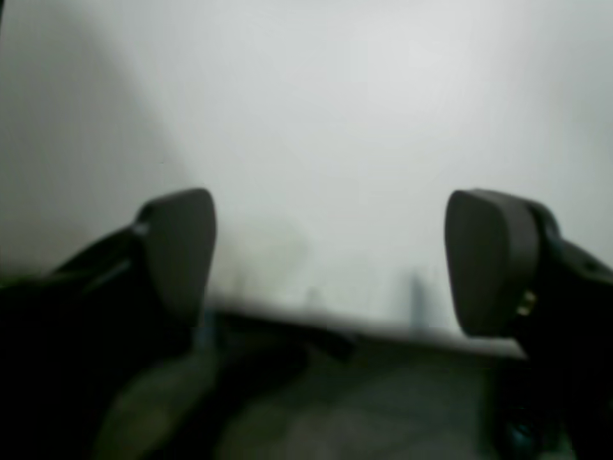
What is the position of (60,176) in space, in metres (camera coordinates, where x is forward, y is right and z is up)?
(0.202, -0.135, 0.030)

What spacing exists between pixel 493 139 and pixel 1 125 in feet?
0.87

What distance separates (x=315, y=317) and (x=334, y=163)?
0.241 ft

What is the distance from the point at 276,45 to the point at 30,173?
0.513ft

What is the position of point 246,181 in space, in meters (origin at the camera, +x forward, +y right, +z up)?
(0.173, -0.029, 0.024)

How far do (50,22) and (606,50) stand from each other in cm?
27.7

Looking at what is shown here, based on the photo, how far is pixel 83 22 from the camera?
197mm

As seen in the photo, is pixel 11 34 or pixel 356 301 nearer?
pixel 356 301

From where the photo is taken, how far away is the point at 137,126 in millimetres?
189

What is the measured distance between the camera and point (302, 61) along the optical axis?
0.16 m

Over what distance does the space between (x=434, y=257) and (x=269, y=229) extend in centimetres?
7.8

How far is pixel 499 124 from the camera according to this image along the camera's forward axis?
14.3cm

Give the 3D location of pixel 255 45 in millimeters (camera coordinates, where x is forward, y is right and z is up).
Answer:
(171, -24, 89)

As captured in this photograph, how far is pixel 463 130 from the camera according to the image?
5.77 inches

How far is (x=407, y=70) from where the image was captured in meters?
0.15

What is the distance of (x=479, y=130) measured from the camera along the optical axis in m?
0.14

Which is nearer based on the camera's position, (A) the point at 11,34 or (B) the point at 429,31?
(B) the point at 429,31

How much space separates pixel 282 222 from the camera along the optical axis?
0.17 m

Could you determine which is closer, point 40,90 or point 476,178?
point 476,178

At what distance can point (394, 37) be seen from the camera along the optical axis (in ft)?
0.50

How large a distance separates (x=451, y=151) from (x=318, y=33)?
82 mm
